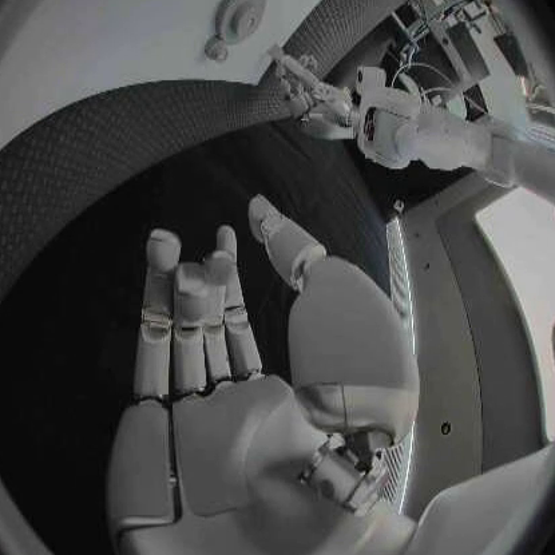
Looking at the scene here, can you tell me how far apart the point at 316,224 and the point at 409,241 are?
5.982 feet

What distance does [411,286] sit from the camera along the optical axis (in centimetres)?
190.2

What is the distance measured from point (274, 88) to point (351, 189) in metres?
1.807

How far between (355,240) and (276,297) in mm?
1151

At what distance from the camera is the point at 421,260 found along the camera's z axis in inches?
74.53

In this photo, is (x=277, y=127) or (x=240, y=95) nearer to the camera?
(x=240, y=95)

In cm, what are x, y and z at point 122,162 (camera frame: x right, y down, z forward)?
(-18.3, -11.0, 14.6)

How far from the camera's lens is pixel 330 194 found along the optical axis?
1494mm

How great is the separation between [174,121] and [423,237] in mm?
2770

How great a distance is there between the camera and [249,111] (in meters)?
0.340

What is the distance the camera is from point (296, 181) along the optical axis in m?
1.185

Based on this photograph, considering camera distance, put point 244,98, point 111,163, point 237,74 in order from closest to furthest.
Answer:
point 111,163, point 237,74, point 244,98

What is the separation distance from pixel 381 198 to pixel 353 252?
1.474 m

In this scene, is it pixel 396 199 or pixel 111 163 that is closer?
pixel 111 163

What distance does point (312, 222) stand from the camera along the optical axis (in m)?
1.182

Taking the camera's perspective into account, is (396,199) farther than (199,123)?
Yes

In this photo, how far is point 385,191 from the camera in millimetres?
2322

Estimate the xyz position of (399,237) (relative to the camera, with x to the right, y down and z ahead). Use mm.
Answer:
(1740, -446, 2225)

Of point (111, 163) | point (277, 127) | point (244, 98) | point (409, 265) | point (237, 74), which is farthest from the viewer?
point (409, 265)

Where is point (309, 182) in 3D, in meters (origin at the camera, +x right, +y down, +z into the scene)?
(0.253, -0.583, 1.303)

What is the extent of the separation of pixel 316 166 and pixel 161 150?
1499 mm

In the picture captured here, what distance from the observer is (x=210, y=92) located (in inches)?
7.54

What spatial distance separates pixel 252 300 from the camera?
691mm
